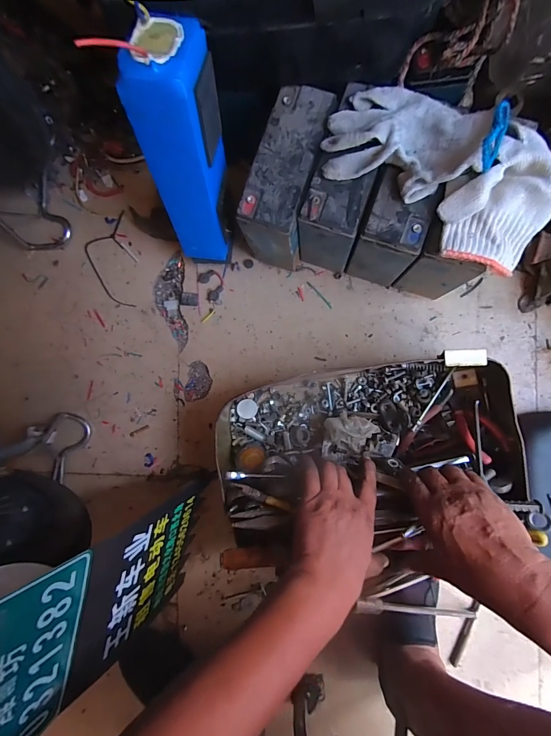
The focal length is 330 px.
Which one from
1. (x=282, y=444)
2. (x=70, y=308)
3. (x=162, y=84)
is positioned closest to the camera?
(x=162, y=84)

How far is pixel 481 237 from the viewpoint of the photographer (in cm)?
38.3

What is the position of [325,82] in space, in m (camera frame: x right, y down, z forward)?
(0.060, -0.345, 0.404)

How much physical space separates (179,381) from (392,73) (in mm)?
525

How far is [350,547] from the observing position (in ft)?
1.165

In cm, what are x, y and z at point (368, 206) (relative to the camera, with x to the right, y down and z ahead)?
(11.2, -19.4, 40.4)

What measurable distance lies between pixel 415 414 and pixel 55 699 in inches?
20.34

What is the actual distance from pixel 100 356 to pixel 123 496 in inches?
10.10

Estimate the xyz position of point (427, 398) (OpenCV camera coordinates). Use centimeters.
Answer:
(22.2, 4.4, 49.0)

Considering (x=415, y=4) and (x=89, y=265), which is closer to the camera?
(x=415, y=4)

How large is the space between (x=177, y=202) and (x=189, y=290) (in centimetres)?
18.4

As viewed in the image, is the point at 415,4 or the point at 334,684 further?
the point at 334,684

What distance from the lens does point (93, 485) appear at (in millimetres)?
601

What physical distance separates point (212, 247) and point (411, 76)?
33.1cm

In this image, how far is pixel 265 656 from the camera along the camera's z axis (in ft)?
0.942

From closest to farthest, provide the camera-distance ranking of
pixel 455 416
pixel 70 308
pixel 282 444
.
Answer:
pixel 455 416, pixel 282 444, pixel 70 308

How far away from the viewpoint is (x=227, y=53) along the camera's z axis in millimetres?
407

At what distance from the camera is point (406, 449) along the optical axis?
520 millimetres

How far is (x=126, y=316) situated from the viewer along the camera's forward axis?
2.000 ft

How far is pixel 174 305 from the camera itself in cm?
60.7

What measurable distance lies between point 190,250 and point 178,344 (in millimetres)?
167

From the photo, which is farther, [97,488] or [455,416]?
[97,488]

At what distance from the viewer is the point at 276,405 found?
56.6 centimetres
